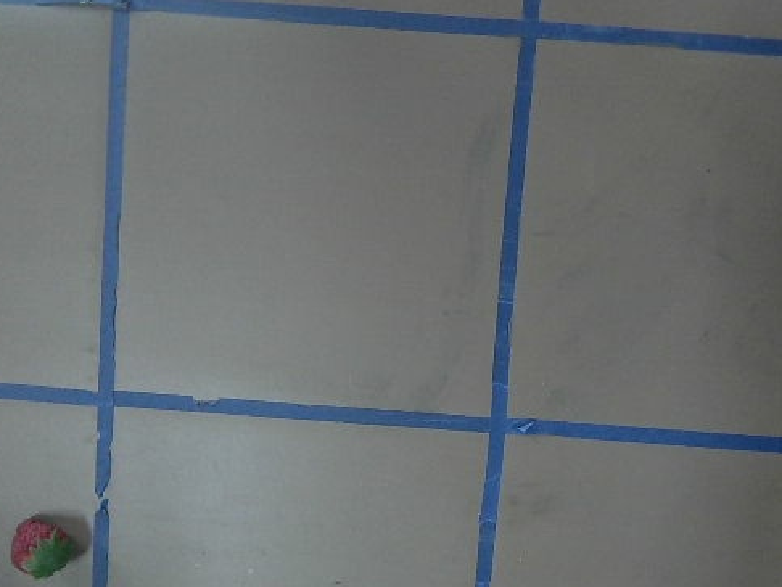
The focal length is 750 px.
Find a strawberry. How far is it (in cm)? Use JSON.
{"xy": [41, 550], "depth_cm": 44.7}
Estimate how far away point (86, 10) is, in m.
0.44
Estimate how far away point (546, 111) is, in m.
0.44
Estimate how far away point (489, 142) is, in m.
0.45
